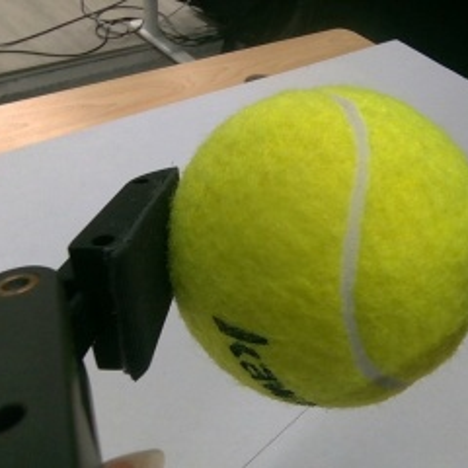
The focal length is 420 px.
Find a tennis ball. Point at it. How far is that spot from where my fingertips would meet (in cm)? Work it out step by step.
Where the fingertips would meet: at (314, 215), depth ≈ 10.8 cm
Tennis ball: at (332, 223), depth ≈ 5.8 cm
Forward = object depth − fingertip depth = 5.8 − 10.8 = -5.0 cm
Right of the fingertips ≈ 0.0 cm
Down from the fingertips ≈ 0.3 cm
Total distance = √(forward² + right² + down²) = √((-5.0)² + 0.0² + 0.3²) = 5.0 cm
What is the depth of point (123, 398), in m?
0.225
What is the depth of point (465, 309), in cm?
6.8
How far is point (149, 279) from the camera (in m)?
0.078
